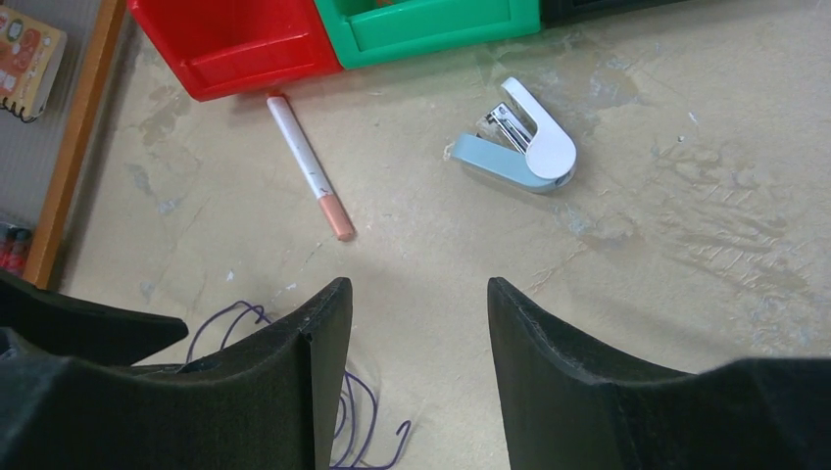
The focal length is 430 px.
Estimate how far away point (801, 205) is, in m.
0.21
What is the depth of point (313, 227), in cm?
29.8
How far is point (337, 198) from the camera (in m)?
0.29
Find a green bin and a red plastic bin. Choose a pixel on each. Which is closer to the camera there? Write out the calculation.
Green bin: at (379, 31), depth ≈ 24.5 cm
Red plastic bin: at (252, 63), depth ≈ 27.6 cm
Depths: 24.5 < 27.6
Answer: green bin
